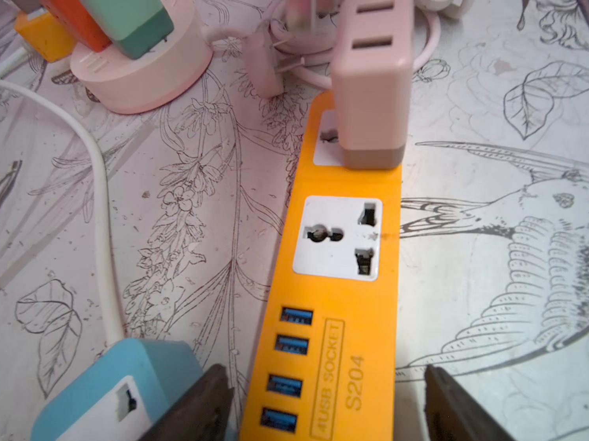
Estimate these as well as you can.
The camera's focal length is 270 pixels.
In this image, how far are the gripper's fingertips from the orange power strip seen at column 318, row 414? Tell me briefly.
Around 1.3 centimetres, I'd say.

